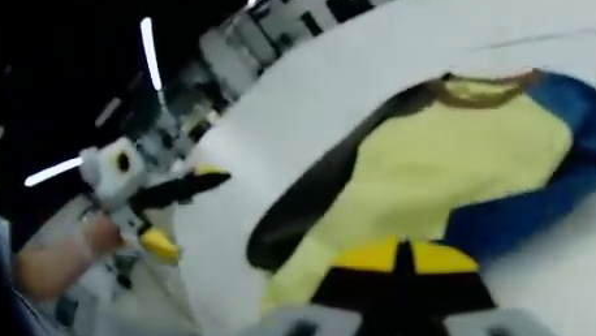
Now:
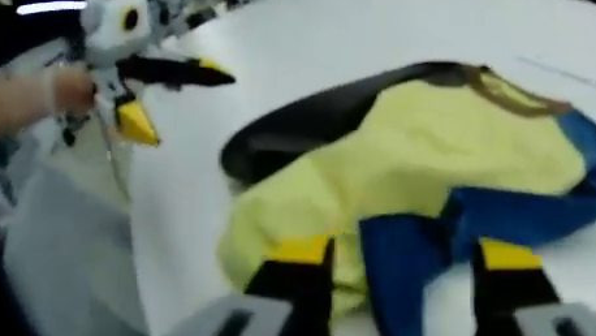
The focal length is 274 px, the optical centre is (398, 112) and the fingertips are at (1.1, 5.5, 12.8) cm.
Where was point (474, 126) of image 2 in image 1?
[449, 141]
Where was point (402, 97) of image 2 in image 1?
[379, 141]
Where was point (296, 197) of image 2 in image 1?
[306, 274]
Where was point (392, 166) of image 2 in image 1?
[385, 212]
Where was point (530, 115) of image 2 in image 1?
[502, 102]
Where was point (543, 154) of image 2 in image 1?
[524, 137]
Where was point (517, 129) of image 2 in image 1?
[492, 124]
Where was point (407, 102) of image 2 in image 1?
[384, 144]
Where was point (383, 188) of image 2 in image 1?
[383, 236]
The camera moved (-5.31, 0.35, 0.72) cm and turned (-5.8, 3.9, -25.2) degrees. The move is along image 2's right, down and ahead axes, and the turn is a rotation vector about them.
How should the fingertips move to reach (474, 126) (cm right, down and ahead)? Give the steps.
In image 1: (449, 141)
Lens distortion: small
Without the rotation = (449, 141) rotated by (5.8, -3.9, 25.2) degrees = (419, 128)
Shift in x = 419 - 474 = -55 px
Pixels from centre = 419 - 398 = 21 px
Depth = (focal length * move right - pixels from centre * move ahead) / shift = (274 * (-5.31) - 21 * 0.72) / (-55) = (-1454.94 - 15.12) / (-55) = -1470.06 / (-55) = 26.7 cm
Right of the camera ≈ 7.6 cm
Down from the camera ≈ 1.5 cm
Offset = (right, down, depth) - fingertips = (7.6, 1.5, 26.7) - (1.1, 5.5, 12.8) = (6.5, -4.0, 13.9) cm
If I closed now, would that point be between the fingertips? no
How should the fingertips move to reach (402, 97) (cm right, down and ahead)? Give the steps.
In image 1: (379, 141)
Lens distortion: small
Without the rotation = (379, 141) rotated by (5.8, -3.9, 25.2) degrees = (356, 99)
Shift in x = 356 - 402 = -46 px
Pixels from centre = 356 - 398 = -42 px
Depth = (focal length * move right - pixels from centre * move ahead) / shift = (274 * (-5.31) - (-42) * 0.72) / (-46) = (-1454.94 - (-30.24)) / (-46) = -1424.7 / (-46) = 31.0 cm
Right of the camera = (x - centre x) * depth / focal length = (402 - 398) * 31.0 / 274 = 0.5 cm
Down from the camera = (y - centre y) * depth / focal length = (97 - 112) * 31.0 / 274 = -1.7 cm
Offset = (right, down, depth) - fingertips = (0.5, -1.7, 31.0) - (1.1, 5.5, 12.8) = (-0.6, -7.2, 18.2) cm
If I closed now, would that point be between the fingertips? no
